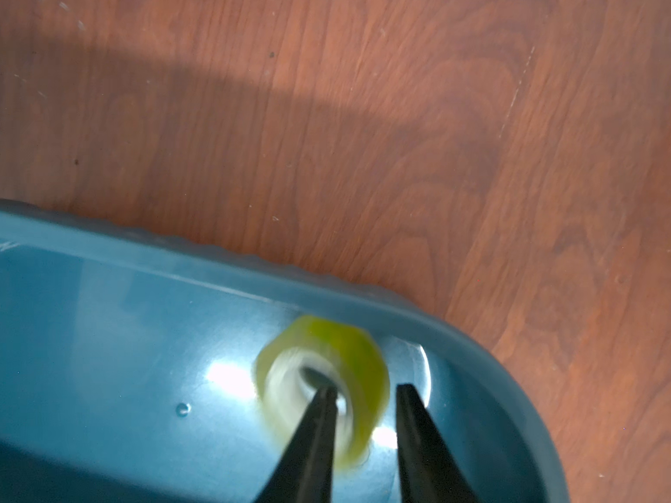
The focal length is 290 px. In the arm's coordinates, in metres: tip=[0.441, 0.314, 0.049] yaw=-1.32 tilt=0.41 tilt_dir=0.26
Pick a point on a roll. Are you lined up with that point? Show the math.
Roll: pixel (287, 375)
Where the gripper would land: (373, 395)
Error right in the picture ≈ -0.031 m
Error up in the picture ≈ 0.004 m
Picture right, in the arm's axes = (cos(yaw), sin(yaw)) = (cos(-1.32), sin(-1.32)) = (0.248, -0.969)
Picture up, in the arm's axes = (-sin(yaw), cos(yaw)) = (0.969, 0.248)
Move = error right * picture right + error up * picture up = -0.031 * (0.248, -0.969) + 0.004 * (0.969, 0.248) = (-0.004, 0.031) m
Goal = tip + move = (0.441, 0.314) + (-0.004, 0.031) = (0.437, 0.345) m
Length of the move = sqrt((-0.004)^2 + 0.031^2) = 0.031 m
Lined up (within 0.02 m)? 0.031 >= 0.02, so no
